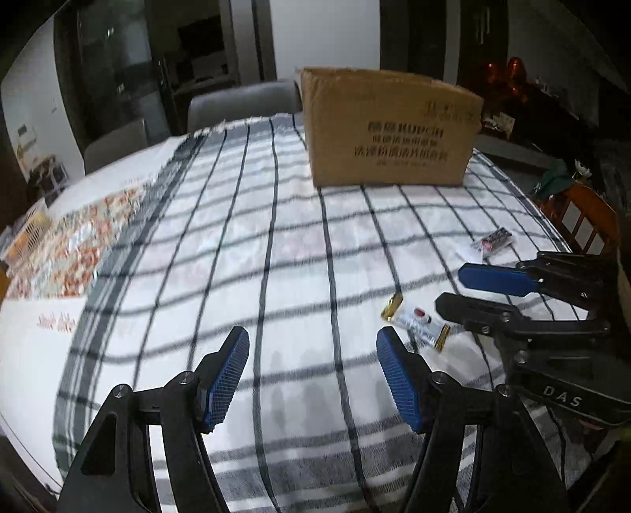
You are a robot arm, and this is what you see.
A string stretched from the point at (177, 259) to the point at (483, 95) would measure 114.3 inches.
The distance from the camera to the point at (286, 102) is 23.9 inches.
In this image, the depth of the point at (167, 450) is roughly 1.7 inches.
